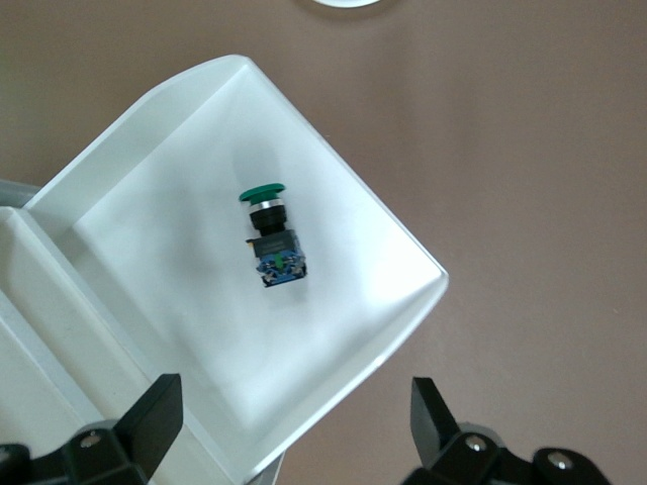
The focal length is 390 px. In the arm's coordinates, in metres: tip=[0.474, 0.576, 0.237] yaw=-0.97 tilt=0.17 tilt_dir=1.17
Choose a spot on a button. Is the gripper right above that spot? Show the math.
Button: at (269, 238)
Where the gripper would land: (330, 319)
Gap right in the image ≈ -0.046 m
Gap up in the image ≈ 0.068 m
Image right, in the arm's axes = (cos(yaw), sin(yaw)) = (cos(-0.97), sin(-0.97)) = (0.565, -0.825)
Image up, in the arm's axes = (-sin(yaw), cos(yaw)) = (0.825, 0.565)
Move = gap right * image right + gap up * image up = -0.046 * (0.565, -0.825) + 0.068 * (0.825, 0.565) = (0.030, 0.076) m
New position = tip + move = (0.474, 0.576) + (0.030, 0.076) = (0.504, 0.652) m
Length of the move = sqrt(0.030^2 + 0.076^2) = 0.082 m
Lined up (within 0.02 m)? 0.082 >= 0.02, so no
